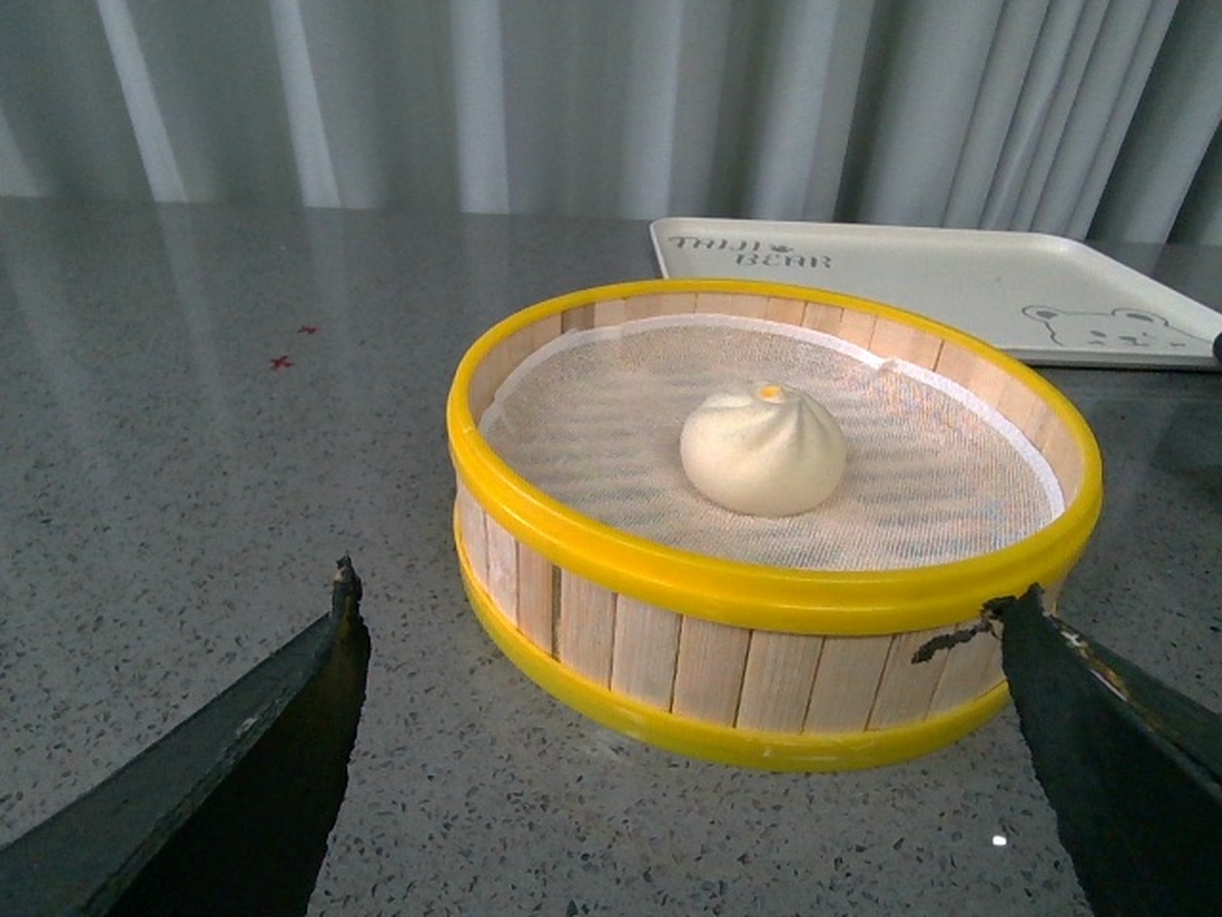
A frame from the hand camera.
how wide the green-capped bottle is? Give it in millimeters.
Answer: I can't see the green-capped bottle here.
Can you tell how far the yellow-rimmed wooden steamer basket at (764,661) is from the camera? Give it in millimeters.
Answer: Approximately 187 millimetres.
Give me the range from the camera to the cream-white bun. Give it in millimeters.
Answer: Somewhere near 253 millimetres.
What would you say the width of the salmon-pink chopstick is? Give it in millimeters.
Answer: The camera can't see the salmon-pink chopstick from here.
